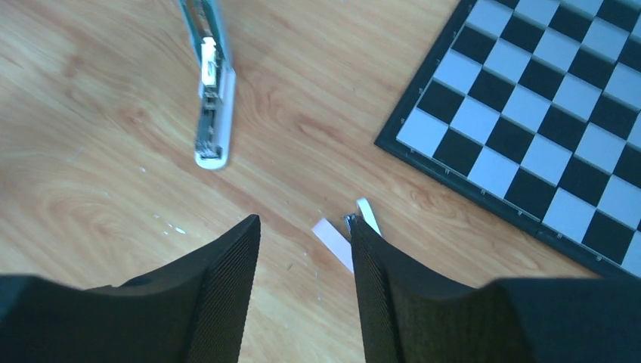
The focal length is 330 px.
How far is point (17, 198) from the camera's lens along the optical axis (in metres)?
0.30

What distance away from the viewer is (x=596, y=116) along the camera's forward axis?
299 mm

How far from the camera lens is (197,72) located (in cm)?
33.0

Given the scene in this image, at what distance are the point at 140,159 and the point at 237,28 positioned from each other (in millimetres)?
168

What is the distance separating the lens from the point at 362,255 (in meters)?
0.11

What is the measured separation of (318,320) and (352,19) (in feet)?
0.99

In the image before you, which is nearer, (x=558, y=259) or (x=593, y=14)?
(x=558, y=259)

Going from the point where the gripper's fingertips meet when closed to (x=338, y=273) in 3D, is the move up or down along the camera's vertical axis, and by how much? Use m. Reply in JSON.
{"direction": "down", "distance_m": 0.064}

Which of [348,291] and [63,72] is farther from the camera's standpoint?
[63,72]

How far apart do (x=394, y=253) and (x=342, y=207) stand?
0.20m

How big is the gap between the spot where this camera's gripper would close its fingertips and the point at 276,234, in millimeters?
153

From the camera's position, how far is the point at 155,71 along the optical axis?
330 millimetres

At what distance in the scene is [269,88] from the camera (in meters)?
0.33

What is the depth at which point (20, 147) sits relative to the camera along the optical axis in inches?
12.29

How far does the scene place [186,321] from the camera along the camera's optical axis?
6.5 cm

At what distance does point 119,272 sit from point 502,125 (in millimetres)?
371

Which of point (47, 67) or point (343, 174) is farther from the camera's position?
point (47, 67)

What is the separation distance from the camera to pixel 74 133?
1.035ft

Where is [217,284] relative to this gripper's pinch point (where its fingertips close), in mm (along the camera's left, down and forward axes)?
(20, 8, -64)

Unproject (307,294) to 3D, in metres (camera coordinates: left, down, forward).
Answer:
(0.009, 0.101, 0.284)

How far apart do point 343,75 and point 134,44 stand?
0.722 feet

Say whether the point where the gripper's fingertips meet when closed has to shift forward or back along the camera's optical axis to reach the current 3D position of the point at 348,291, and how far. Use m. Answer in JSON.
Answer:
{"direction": "forward", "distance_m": 0.136}

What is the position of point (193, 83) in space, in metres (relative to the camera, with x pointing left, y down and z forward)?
(0.125, -0.097, 0.328)

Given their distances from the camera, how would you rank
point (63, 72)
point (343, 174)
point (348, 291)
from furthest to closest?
point (63, 72) > point (343, 174) > point (348, 291)

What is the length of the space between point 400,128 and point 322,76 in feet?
0.32

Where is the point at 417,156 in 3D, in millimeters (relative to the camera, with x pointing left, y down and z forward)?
(-89, -21, 291)

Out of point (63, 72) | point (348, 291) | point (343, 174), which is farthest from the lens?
point (63, 72)
